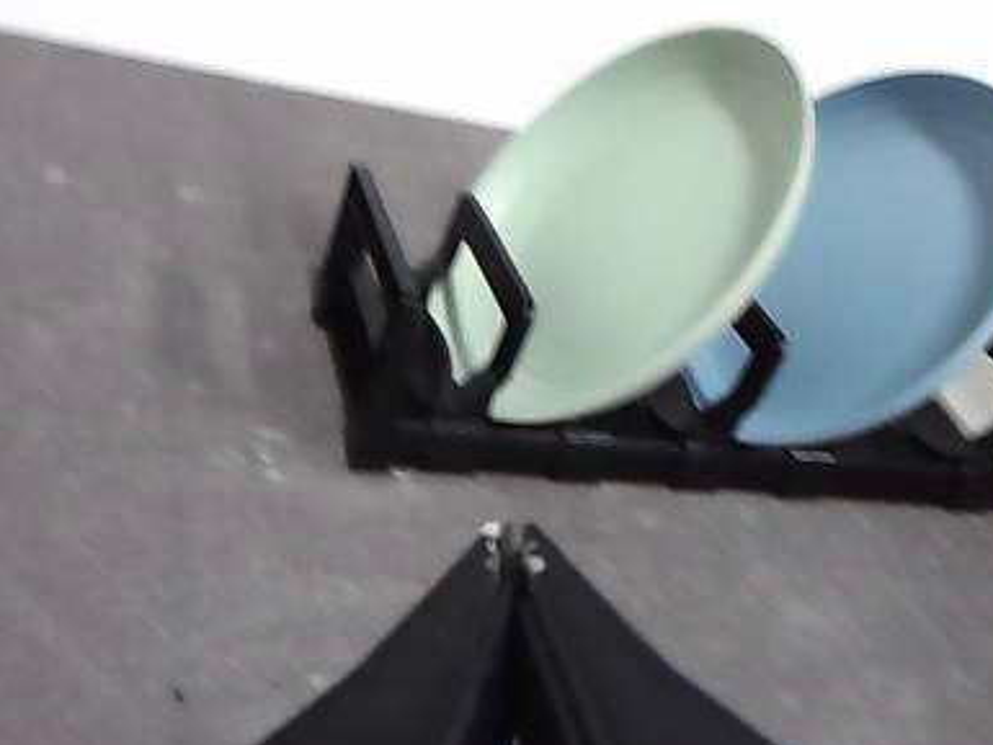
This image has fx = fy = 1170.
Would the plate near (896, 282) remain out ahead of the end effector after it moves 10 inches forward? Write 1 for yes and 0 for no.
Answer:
1
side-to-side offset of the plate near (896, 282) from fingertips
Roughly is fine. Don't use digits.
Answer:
Seven inches right.
